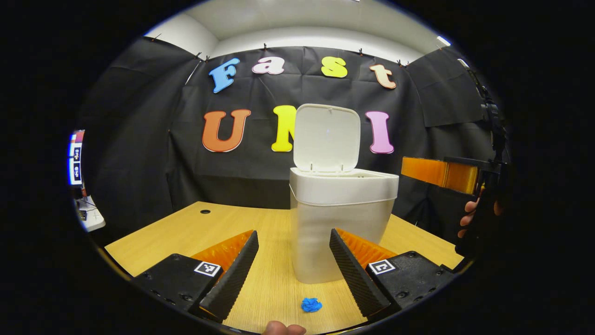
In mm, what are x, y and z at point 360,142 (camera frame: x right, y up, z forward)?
(350, 175, 725)

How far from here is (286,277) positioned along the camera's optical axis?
0.26m

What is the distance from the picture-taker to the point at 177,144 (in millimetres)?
645

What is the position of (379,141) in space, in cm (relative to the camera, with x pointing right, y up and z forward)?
(46.6, 18.6, 71.8)

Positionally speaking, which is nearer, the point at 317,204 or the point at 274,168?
the point at 317,204

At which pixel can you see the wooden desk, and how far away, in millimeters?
(176, 232), 347 millimeters

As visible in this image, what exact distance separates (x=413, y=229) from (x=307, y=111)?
2.099ft

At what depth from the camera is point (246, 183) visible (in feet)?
2.34

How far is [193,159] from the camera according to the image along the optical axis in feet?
2.26

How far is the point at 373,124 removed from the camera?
2.322 feet

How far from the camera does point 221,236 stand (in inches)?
16.01

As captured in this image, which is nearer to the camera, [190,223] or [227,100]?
[190,223]

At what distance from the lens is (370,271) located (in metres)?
0.06

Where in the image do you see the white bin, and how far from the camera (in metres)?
(341, 218), 0.197 metres

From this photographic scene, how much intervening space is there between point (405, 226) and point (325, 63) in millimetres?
1131

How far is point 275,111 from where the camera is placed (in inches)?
28.69

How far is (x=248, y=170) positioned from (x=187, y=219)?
40.2 centimetres

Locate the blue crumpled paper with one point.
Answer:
(311, 304)

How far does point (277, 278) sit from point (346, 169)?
35.8cm

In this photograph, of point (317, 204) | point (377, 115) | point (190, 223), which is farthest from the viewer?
point (377, 115)
